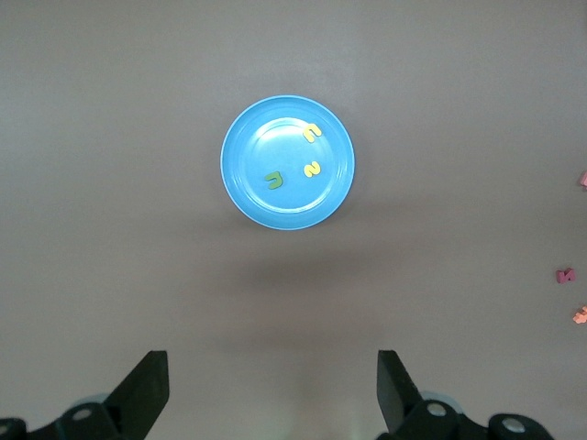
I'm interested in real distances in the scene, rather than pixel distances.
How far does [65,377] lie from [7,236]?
26.7cm

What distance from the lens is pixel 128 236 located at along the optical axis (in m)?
0.574

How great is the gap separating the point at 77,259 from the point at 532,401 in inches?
32.54

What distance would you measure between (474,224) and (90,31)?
2.118ft

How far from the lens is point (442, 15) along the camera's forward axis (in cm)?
49.8

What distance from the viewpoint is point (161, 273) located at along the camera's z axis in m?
0.586

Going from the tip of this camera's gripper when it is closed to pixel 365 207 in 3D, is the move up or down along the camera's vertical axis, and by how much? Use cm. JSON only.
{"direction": "up", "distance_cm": 8.8}

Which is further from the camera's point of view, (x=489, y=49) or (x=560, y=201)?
(x=560, y=201)

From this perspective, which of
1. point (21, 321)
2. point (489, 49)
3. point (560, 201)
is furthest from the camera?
point (21, 321)

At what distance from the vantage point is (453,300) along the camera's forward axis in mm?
590

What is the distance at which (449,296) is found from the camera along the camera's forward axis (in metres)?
0.589

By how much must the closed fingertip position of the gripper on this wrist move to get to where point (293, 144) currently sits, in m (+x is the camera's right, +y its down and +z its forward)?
(0.007, -0.182, 0.371)

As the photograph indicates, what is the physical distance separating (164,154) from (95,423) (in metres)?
0.496

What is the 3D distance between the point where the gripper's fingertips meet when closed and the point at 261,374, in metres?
0.504

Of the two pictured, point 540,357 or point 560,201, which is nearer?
point 560,201

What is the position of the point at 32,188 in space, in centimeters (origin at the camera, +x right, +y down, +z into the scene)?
(-41.8, -5.7, 55.8)

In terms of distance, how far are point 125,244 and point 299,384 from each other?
1.255 ft

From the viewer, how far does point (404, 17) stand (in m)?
0.499

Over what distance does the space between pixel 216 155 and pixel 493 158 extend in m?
0.423

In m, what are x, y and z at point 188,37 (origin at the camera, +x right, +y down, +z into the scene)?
(-0.155, -0.269, 0.507)

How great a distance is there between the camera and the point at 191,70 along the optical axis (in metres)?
0.517

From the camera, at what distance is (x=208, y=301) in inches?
23.43

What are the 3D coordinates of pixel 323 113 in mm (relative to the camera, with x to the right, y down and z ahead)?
(39, -160, 514)

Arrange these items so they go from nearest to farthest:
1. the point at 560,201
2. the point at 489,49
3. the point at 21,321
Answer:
1. the point at 489,49
2. the point at 560,201
3. the point at 21,321

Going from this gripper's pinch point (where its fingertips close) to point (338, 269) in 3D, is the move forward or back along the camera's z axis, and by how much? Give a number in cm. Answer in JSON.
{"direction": "forward", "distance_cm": 41.7}

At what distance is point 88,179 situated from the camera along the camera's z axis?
554 millimetres

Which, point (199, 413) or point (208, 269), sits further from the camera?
point (199, 413)
